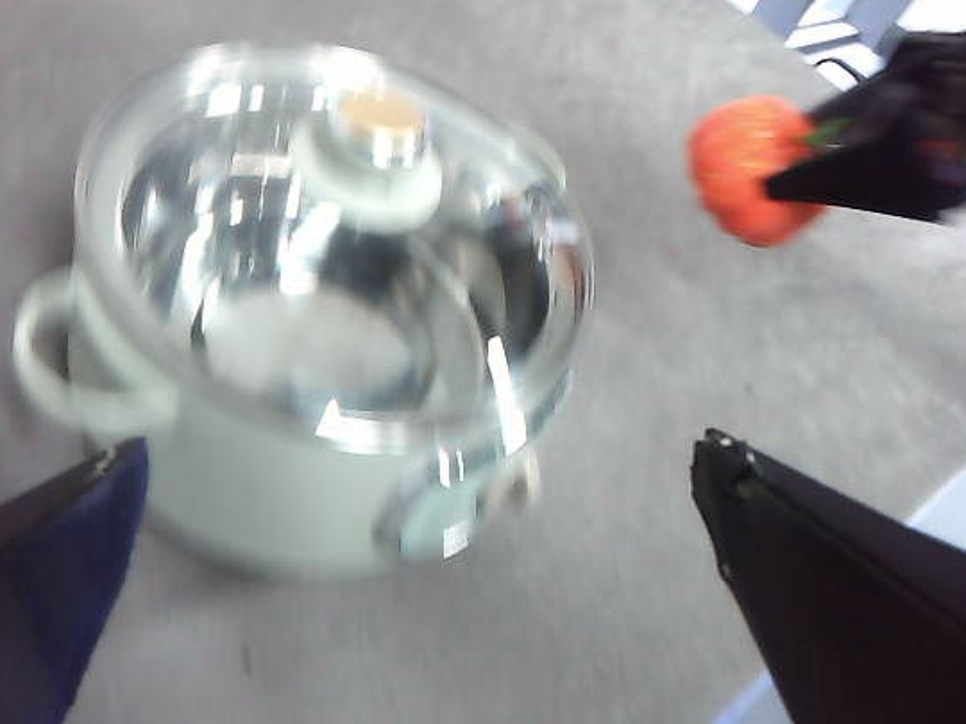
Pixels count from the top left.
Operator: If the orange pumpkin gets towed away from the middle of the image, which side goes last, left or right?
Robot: left
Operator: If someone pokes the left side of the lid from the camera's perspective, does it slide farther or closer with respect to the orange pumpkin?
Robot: closer
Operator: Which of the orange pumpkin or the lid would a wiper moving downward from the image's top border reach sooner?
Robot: the orange pumpkin
